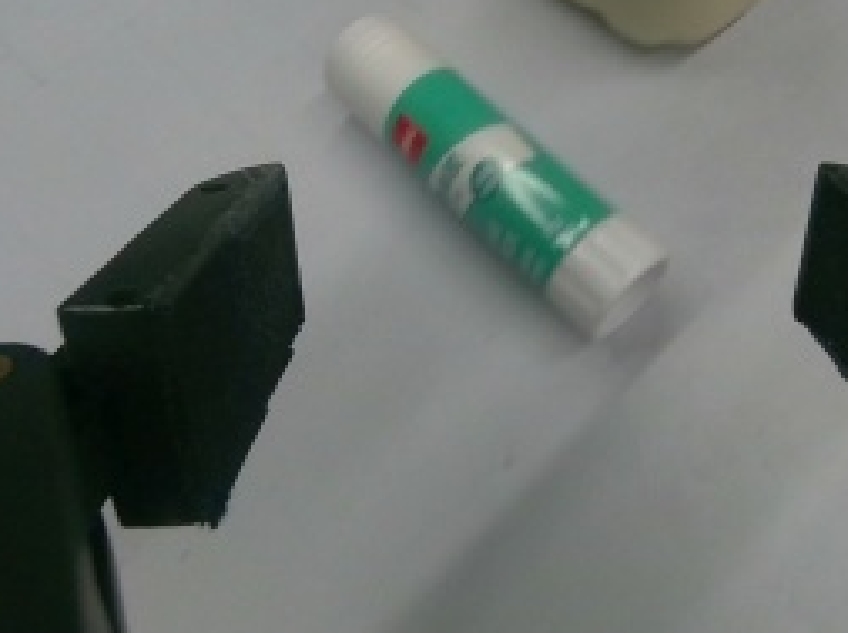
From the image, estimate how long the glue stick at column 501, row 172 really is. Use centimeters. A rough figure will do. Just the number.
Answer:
10
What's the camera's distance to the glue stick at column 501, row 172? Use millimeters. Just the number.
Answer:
161
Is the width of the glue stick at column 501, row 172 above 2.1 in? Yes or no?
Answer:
No.
